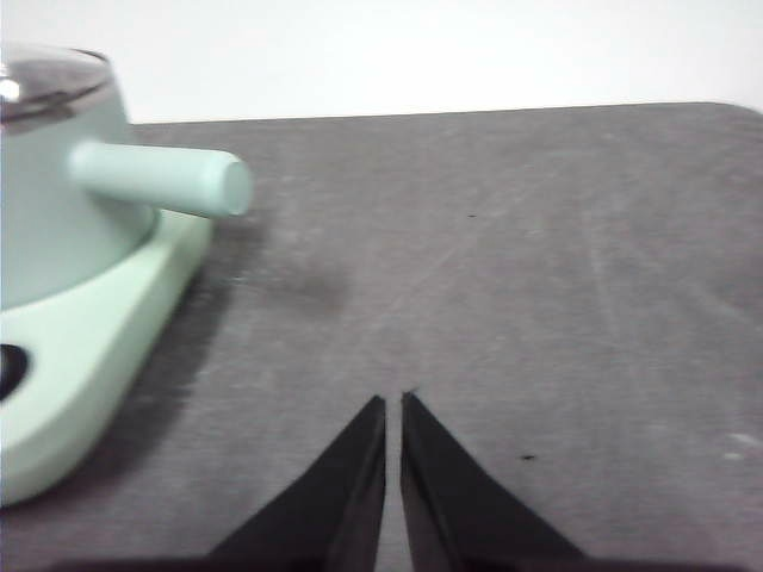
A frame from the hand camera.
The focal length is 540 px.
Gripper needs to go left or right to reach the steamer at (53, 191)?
left
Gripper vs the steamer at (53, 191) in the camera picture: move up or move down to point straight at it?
up
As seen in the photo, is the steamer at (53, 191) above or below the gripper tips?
above
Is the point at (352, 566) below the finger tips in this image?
yes
